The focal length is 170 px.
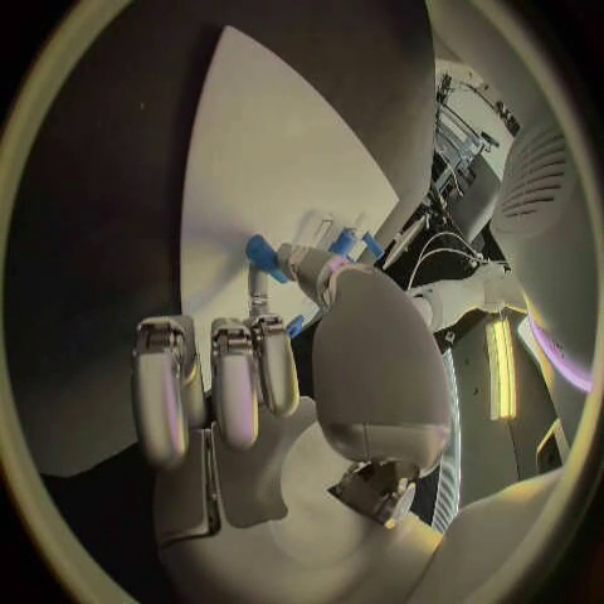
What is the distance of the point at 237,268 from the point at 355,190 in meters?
0.141

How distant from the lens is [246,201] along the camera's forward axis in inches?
3.71

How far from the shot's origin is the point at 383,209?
270 millimetres

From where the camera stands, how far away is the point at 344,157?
0.394 ft

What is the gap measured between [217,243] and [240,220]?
19 mm

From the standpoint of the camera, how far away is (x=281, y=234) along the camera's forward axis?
13.9cm

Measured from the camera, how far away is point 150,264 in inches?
2.98

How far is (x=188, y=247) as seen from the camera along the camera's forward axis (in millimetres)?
86

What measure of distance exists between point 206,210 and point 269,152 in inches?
1.72

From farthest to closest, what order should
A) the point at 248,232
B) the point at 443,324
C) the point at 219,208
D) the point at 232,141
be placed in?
the point at 443,324 > the point at 248,232 > the point at 219,208 > the point at 232,141

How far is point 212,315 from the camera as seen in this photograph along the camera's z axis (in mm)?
148

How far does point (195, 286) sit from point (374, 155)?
0.639 feet

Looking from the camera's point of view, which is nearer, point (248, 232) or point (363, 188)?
point (248, 232)

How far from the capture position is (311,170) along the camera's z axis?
110 mm

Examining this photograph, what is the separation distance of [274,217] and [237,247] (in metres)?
0.033

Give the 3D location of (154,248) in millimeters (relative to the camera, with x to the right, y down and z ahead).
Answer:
(-79, -24, 72)

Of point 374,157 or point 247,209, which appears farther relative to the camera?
point 374,157

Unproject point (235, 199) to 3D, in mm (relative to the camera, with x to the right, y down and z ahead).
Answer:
(-36, -48, 88)

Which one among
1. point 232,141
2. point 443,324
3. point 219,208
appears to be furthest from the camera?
point 443,324

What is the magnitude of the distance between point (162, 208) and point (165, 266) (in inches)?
1.27

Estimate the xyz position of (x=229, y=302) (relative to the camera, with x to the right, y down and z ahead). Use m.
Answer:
(-0.064, 0.001, 0.154)

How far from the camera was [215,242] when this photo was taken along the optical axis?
0.325ft

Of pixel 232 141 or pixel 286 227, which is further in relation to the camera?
pixel 286 227
